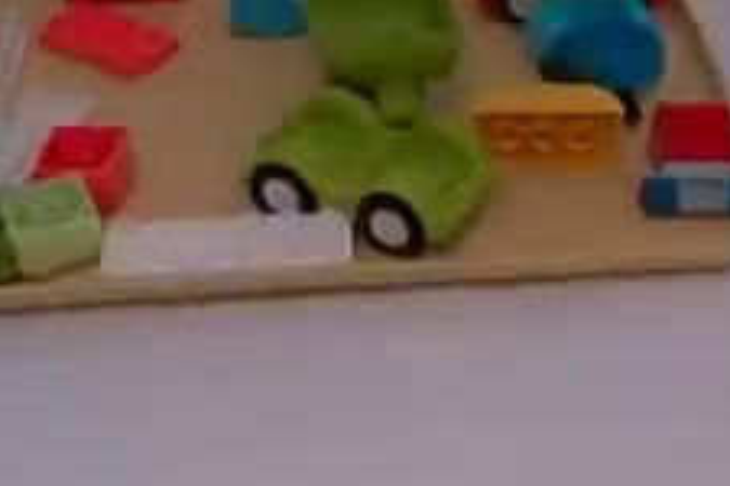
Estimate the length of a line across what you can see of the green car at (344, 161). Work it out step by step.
Physical size ≈ 9.2 cm
Opposite edges: (267, 136), (479, 207)
Size in pixels = √((479 − 267)² + (207 − 136)²) = 224 px
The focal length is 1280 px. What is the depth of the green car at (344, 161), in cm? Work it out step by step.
Distance = focal length × physical size / size in pixels = 1280 × 9.2 / 224 = 52.6 cm
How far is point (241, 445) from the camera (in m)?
0.435
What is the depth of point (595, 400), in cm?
45.3
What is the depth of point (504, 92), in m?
0.541
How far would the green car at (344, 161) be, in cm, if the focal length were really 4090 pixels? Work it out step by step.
Distance = focal length × physical size / size in pixels = 4090 × 9.2 / 224 = 168.0 cm
